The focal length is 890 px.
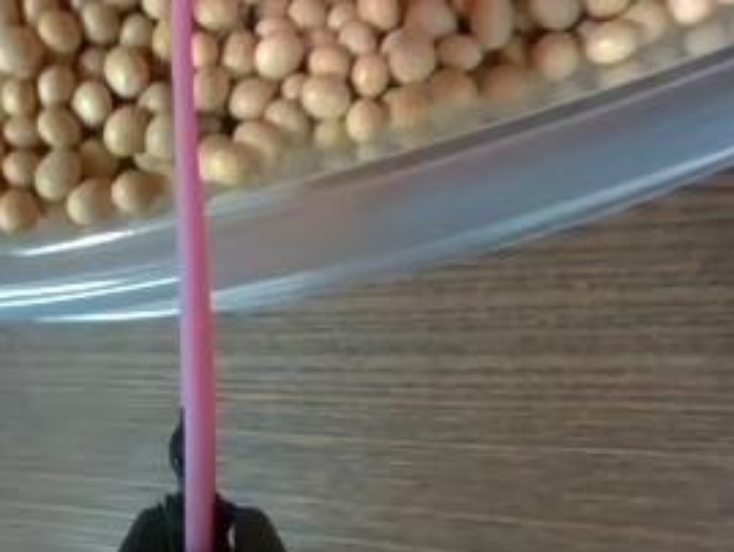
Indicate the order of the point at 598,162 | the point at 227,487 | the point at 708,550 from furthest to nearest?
the point at 227,487 > the point at 708,550 > the point at 598,162

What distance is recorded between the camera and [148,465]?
7.91 inches

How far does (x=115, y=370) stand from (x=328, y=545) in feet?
0.198

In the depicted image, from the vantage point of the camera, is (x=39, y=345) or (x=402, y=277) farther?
(x=39, y=345)

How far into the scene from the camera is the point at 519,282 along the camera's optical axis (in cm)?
17.2

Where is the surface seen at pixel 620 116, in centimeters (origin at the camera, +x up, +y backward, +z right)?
(2.7, -15.5, 4.1)

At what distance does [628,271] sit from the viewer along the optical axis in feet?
0.550

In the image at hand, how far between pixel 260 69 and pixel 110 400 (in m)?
0.086

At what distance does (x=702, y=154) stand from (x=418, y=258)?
0.049 m

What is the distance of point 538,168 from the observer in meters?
0.158

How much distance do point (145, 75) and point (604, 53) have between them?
82 millimetres

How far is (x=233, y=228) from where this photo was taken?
0.547ft

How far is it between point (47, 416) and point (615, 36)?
0.147 metres

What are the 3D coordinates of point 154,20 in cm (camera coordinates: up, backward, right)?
(5.0, -16.6, -4.1)

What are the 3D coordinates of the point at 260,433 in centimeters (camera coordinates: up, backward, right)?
(-3.4, -19.2, -2.4)

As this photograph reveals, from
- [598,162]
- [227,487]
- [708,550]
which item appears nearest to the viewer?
[598,162]

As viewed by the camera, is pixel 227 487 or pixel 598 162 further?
pixel 227 487

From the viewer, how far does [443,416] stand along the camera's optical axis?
18.2 centimetres

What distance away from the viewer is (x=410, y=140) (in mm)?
162

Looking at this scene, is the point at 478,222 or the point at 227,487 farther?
the point at 227,487

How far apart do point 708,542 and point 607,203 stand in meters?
0.065

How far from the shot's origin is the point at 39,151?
175 mm

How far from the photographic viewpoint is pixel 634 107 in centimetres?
15.4
